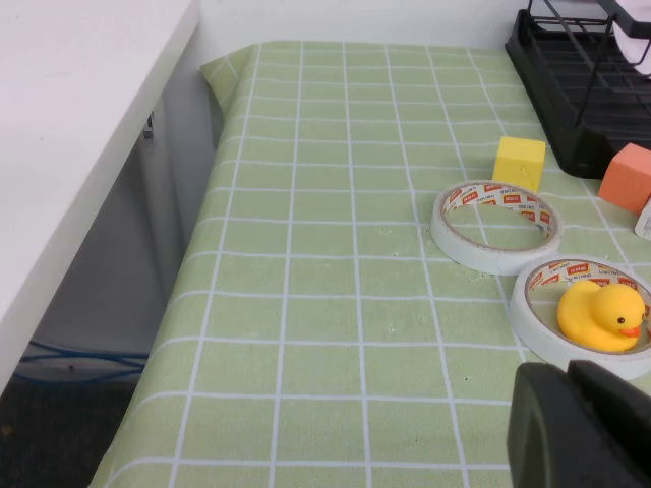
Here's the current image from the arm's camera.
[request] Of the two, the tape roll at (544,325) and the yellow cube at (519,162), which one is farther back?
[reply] the yellow cube
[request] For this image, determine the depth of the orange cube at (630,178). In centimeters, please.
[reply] about 48.1 centimeters
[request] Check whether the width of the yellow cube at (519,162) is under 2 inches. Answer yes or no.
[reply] yes
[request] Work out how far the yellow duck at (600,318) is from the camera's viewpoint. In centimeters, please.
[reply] about 36.2 centimeters
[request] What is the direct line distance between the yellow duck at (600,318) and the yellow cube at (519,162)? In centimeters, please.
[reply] about 15.7 centimeters
